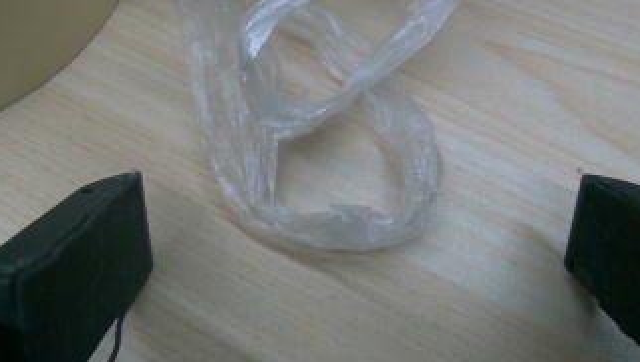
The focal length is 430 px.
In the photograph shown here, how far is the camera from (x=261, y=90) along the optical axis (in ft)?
0.382

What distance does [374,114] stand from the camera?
113mm

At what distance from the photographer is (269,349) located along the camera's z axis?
0.300ft

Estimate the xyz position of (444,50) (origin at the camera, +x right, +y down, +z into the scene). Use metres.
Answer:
(0.036, -0.038, 0.123)

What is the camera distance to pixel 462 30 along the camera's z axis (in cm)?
12.6

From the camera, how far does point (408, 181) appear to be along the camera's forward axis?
10.6 cm

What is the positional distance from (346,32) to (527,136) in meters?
0.058

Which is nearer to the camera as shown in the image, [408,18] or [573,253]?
[573,253]

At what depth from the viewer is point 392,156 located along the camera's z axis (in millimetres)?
109

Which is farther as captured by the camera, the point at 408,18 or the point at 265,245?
the point at 408,18

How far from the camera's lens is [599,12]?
0.425ft

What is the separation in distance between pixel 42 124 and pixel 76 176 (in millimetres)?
20

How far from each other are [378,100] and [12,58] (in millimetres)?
95

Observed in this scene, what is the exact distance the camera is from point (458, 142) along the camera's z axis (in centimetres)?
11.1

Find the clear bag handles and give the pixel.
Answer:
(332,120)

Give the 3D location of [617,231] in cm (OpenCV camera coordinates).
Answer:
(5.0, 0.9, 7.3)

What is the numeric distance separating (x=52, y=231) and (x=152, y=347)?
41 millimetres
